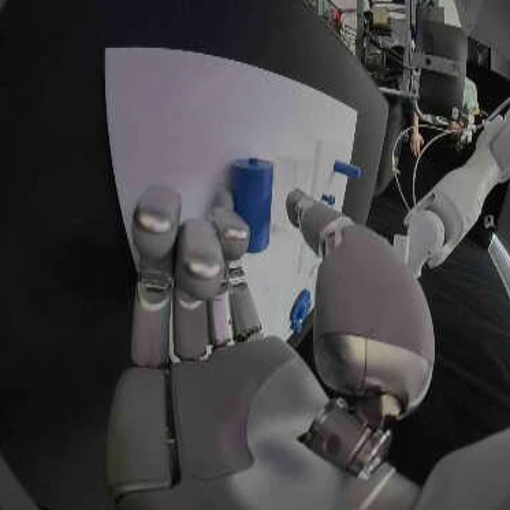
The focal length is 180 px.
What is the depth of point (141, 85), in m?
0.078
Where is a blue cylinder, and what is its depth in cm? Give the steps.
Location: (252, 178)
Edges: (234, 205), (270, 205)
Size in pixels = 270 − 234 = 36 px
Actual size ≈ 2.7 cm
Depth = focal length × actual size / size in pixels = 180 × 2.7 / 36 = 13.5 cm
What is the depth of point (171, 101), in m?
0.095
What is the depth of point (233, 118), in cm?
13.1
